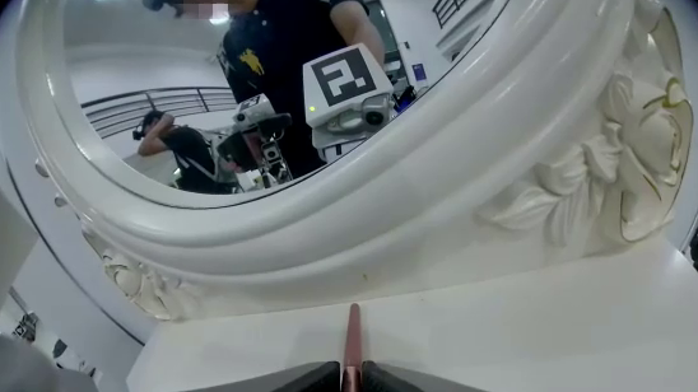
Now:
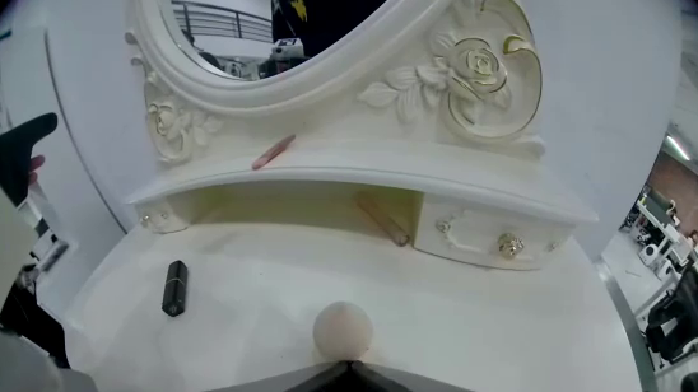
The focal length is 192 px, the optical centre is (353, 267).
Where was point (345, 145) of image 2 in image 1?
[482, 332]
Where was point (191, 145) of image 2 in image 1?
[177, 307]
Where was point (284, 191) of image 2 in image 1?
hidden
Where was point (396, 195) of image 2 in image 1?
hidden
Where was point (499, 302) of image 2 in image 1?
out of view
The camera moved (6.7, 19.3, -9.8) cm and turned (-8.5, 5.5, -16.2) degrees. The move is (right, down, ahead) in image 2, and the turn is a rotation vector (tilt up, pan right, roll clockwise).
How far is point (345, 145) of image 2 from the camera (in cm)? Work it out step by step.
In image 1: (482, 332)
Lens distortion: too large to triangulate
Estimated depth ~ 21.4 cm
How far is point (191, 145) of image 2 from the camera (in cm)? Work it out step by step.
In image 1: (177, 307)
Lens distortion: too large to triangulate
Estimated depth ~ 27.4 cm
